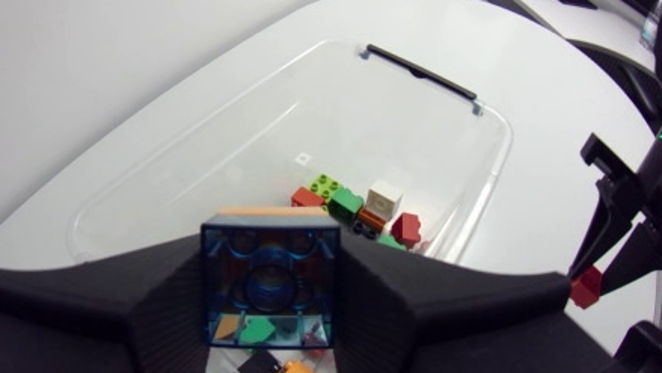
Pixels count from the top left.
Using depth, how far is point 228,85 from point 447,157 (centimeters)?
37.4 centimeters
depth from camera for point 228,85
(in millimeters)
516 millimeters
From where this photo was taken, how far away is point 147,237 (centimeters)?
21.7 centimeters
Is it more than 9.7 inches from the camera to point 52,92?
yes
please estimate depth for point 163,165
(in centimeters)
20.6 centimeters
